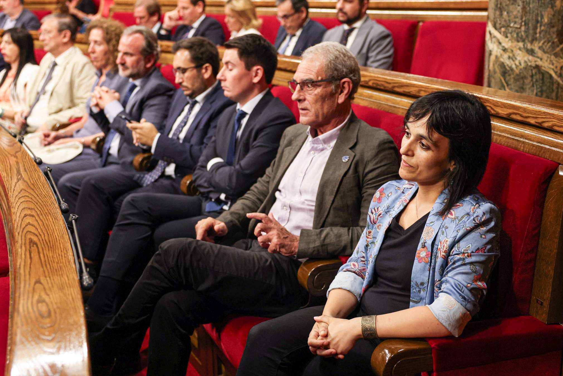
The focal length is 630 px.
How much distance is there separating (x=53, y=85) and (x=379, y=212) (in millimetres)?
2245

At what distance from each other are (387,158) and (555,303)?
49 cm

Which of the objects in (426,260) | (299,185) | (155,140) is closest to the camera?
(426,260)

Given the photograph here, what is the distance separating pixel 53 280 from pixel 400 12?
8.44 ft

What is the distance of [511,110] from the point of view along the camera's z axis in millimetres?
1176

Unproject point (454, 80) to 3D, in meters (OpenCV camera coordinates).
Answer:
(0.73, -0.46, 2.63)

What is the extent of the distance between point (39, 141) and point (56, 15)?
0.80 m

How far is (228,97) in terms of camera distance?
1.91 meters

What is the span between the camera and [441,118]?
1.05 metres

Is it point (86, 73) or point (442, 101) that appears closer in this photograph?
point (442, 101)

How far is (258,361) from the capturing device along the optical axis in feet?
3.58

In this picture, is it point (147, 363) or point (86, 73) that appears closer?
point (147, 363)

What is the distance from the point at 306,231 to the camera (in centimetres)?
136

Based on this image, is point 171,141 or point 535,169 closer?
point 535,169

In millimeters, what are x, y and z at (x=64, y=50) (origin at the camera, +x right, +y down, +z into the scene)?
(-1047, -662, 3060)

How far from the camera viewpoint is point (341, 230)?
4.47 feet

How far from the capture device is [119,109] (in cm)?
237

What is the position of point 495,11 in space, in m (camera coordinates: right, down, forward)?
(0.53, -0.43, 1.52)

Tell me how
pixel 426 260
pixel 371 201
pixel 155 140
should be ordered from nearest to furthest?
pixel 426 260 → pixel 371 201 → pixel 155 140

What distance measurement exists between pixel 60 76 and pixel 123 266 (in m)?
1.53

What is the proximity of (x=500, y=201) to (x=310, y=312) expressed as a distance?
0.41m

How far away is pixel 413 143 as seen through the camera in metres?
1.08

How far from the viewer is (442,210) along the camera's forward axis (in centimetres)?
105
